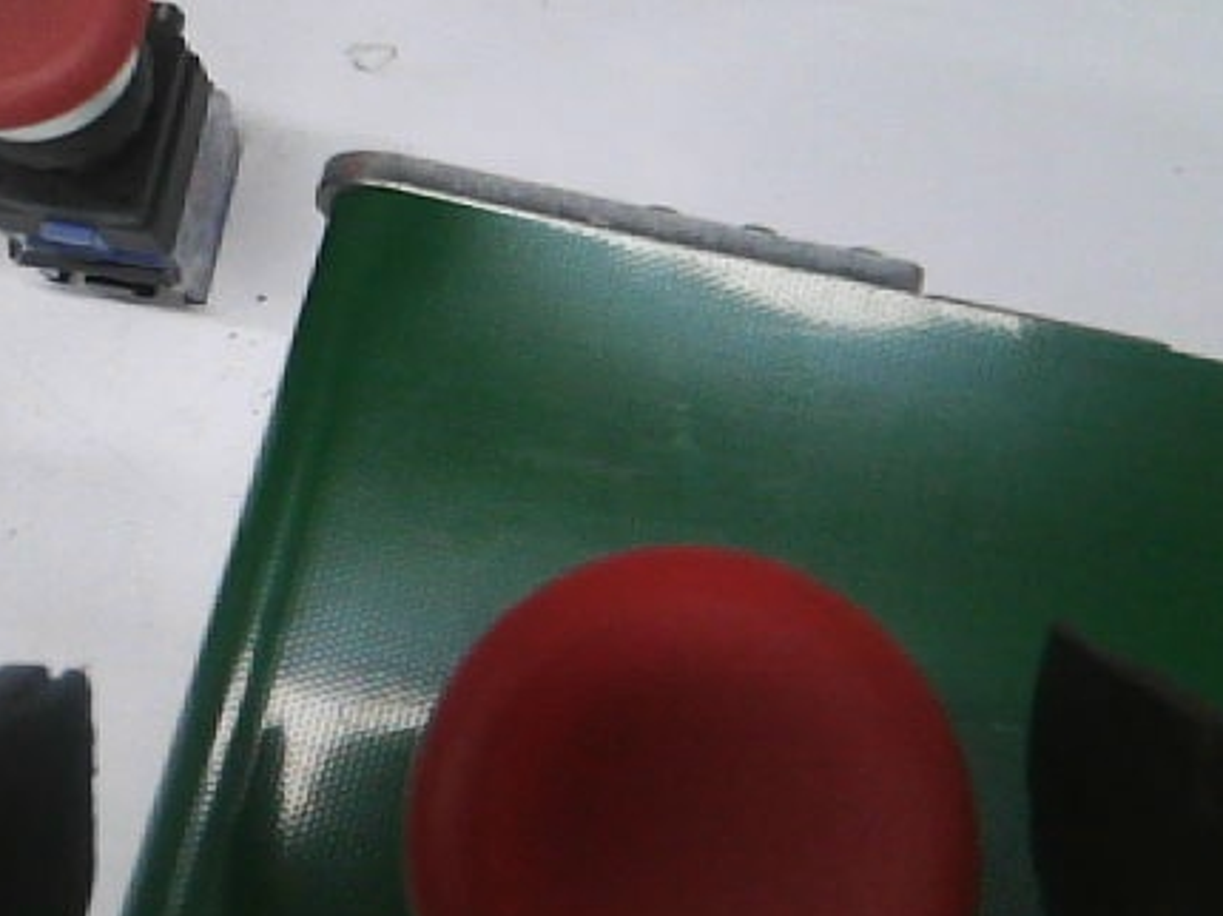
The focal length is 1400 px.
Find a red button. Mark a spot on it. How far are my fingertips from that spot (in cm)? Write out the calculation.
Where the fingertips would meet: pixel (560, 836), depth: about 11.6 cm
Red button: pixel (692, 851), depth: about 11.1 cm
Ahead = object depth - fingertip depth = 11.1 - 11.6 = -0.5 cm
Right of the fingertips: about 1.0 cm
Down from the fingertips: about 0.0 cm
Total distance = sqrt(ahead^2 + right^2 + down^2) = sqrt((-0.5)^2 + 1.0^2 + 0.0^2) = 1.1 cm
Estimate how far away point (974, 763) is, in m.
0.170
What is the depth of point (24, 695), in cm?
10.5
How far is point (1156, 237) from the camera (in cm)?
26.2
